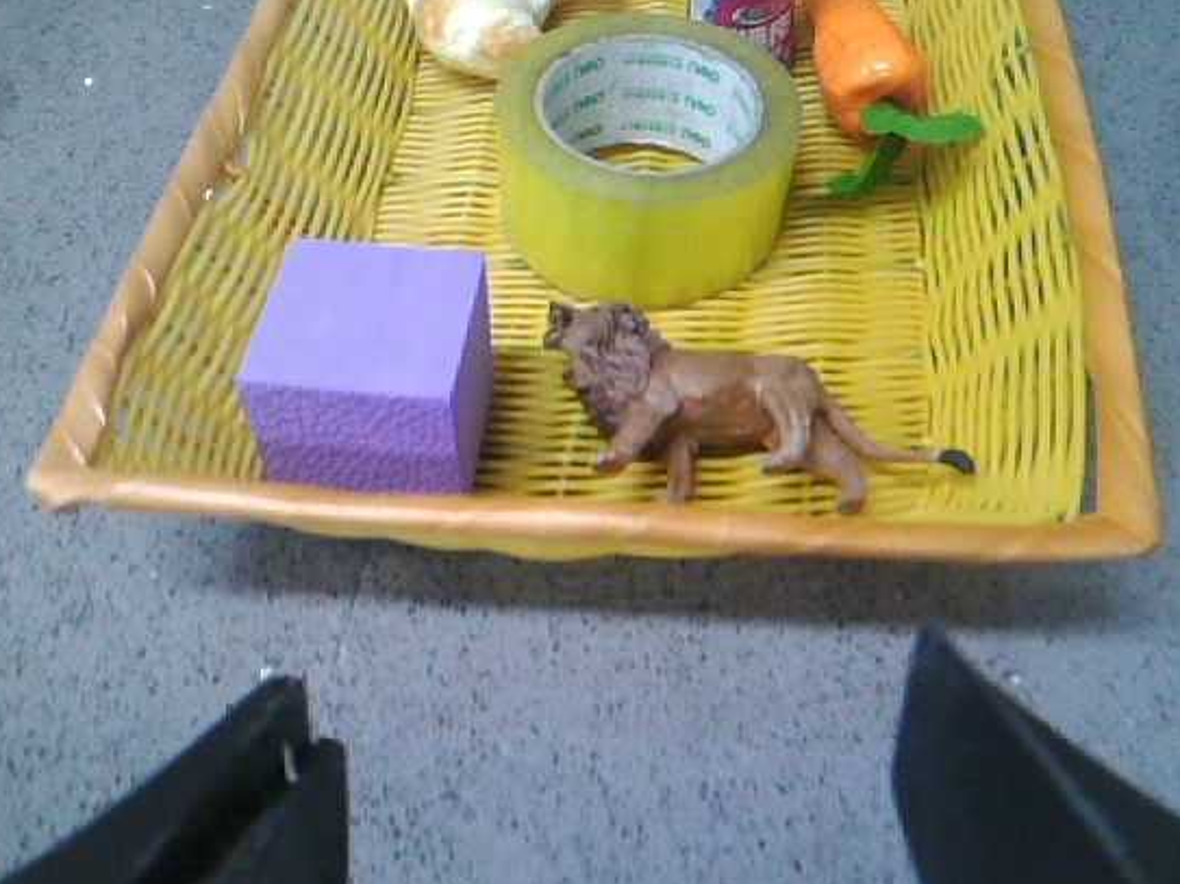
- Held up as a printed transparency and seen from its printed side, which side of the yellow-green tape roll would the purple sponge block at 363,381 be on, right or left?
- left
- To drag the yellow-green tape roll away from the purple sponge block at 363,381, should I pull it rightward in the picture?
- yes
